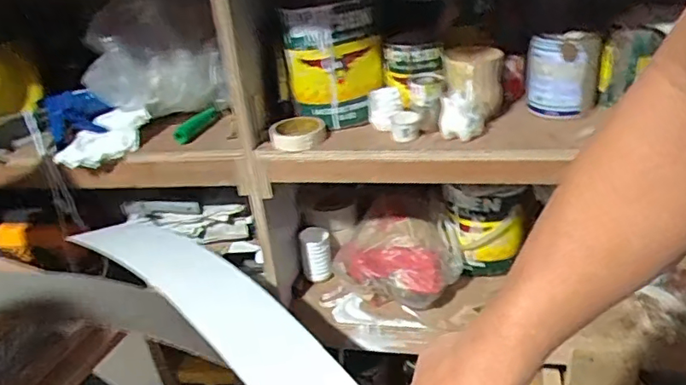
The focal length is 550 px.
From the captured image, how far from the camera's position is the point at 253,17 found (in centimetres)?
85.1

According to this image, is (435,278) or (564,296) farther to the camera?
(435,278)

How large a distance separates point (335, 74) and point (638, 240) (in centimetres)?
61.9

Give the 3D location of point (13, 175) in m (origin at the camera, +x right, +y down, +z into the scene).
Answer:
(-0.616, -0.031, 1.026)

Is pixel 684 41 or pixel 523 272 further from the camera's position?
pixel 523 272

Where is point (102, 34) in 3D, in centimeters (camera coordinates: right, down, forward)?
(-41.4, -27.3, 94.7)

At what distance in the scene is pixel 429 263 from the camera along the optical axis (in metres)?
1.015

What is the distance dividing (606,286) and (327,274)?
0.805 metres

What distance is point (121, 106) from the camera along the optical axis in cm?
101.9

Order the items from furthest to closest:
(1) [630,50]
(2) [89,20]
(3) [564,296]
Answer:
1. (2) [89,20]
2. (1) [630,50]
3. (3) [564,296]

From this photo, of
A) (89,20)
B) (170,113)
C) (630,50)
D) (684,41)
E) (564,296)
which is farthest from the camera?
(170,113)

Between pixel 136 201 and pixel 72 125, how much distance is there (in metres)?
0.180

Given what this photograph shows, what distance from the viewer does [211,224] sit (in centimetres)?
108.0

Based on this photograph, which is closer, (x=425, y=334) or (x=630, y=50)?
(x=630, y=50)

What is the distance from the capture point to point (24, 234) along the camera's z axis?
112.4cm

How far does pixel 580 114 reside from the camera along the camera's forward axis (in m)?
0.878

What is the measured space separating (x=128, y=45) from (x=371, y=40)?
1.395 feet

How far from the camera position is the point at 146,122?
39.33 inches

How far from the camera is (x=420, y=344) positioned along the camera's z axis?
3.332 ft

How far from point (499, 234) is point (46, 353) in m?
0.765

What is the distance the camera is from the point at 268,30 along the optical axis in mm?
881

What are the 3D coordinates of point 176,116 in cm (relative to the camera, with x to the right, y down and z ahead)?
(-31.8, -14.5, 104.7)

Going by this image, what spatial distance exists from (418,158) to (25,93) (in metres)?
0.803
